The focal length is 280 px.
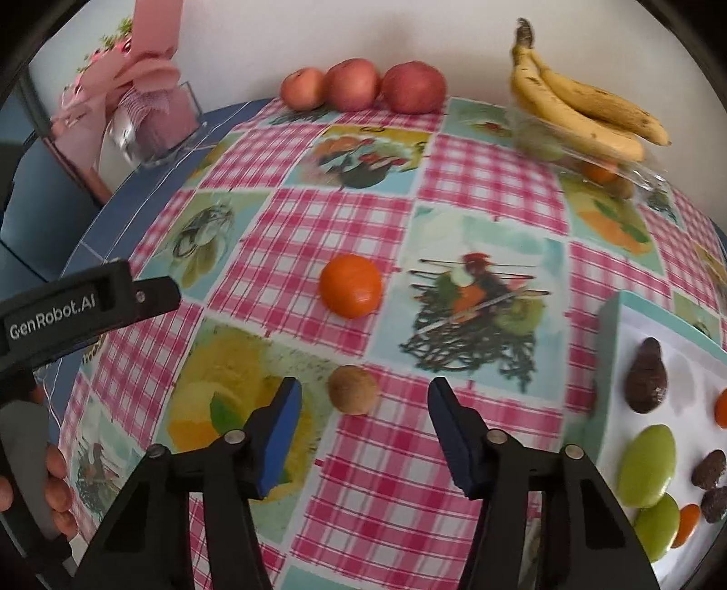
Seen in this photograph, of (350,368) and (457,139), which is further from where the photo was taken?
(457,139)

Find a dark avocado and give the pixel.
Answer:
(646,376)

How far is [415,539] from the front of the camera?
0.104 meters

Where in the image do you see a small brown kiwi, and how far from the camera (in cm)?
[353,390], 12.4 cm

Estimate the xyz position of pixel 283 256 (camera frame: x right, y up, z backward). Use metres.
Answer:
(-0.056, 0.039, -0.190)

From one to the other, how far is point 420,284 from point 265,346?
0.331 ft

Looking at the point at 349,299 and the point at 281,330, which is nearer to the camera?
the point at 349,299

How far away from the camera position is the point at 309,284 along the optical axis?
0.581 feet

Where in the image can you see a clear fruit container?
(604, 165)

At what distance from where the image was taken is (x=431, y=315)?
15.6 cm

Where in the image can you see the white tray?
[609,344]

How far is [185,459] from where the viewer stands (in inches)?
2.48

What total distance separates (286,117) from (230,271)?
25.5cm

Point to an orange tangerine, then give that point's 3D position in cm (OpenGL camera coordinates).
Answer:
[350,292], at (-0.6, 1.0, -14.2)

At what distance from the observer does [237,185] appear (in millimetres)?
239

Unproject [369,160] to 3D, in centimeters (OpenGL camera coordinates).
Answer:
(0.7, 13.4, -22.0)

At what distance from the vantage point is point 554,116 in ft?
0.486

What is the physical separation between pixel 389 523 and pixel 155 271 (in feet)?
0.894

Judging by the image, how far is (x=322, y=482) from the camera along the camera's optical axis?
0.124 metres

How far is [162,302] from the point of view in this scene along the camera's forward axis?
0.107 meters

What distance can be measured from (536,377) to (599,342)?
50 mm
